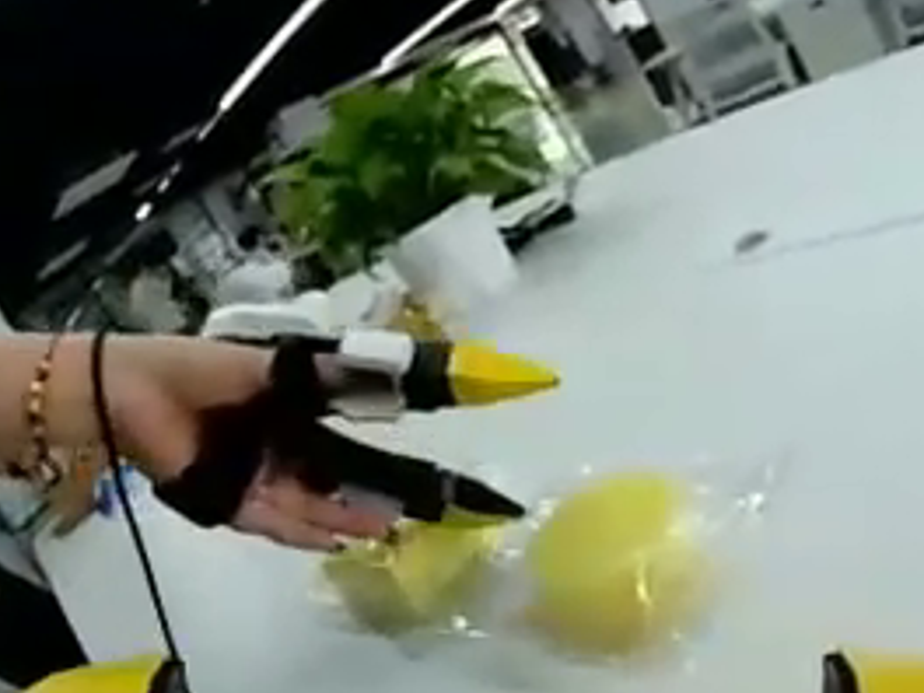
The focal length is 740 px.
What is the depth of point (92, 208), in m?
5.390
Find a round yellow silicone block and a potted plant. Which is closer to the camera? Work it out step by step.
Round yellow silicone block: pixel (617, 561), depth ≈ 28.9 cm
Potted plant: pixel (432, 145), depth ≈ 88.9 cm
Compare the depths: 28.9 < 88.9
Closer to the camera: round yellow silicone block
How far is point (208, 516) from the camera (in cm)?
31.9
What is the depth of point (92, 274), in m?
5.364
